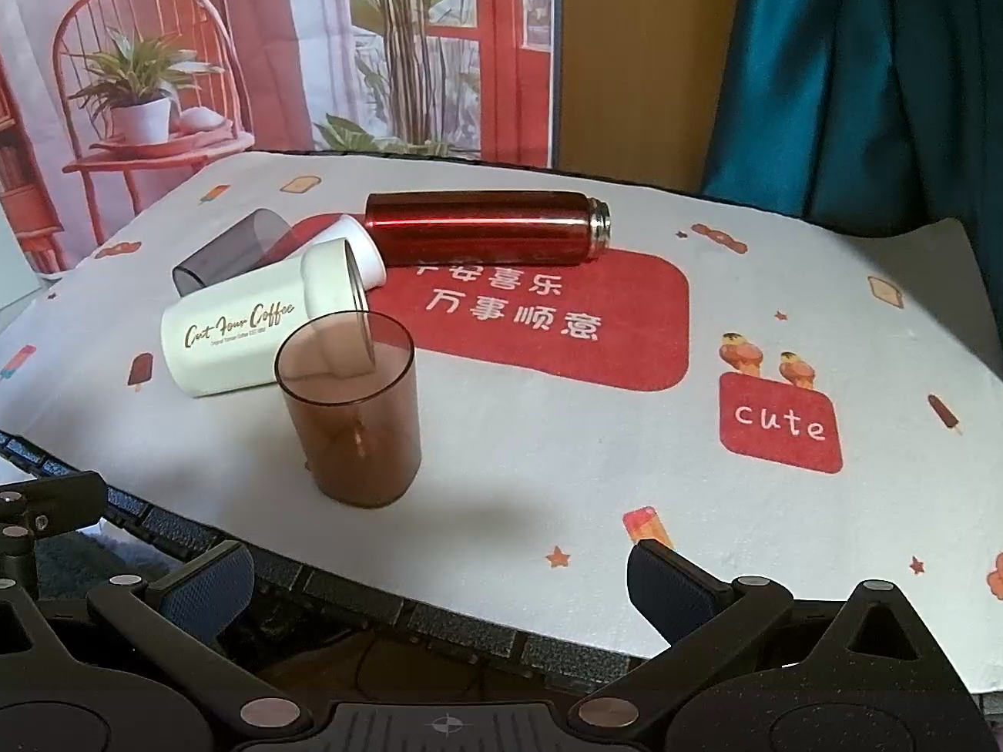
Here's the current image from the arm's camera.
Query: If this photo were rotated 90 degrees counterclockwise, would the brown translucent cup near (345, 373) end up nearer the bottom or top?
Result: bottom
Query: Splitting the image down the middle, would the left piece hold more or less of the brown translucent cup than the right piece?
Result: more
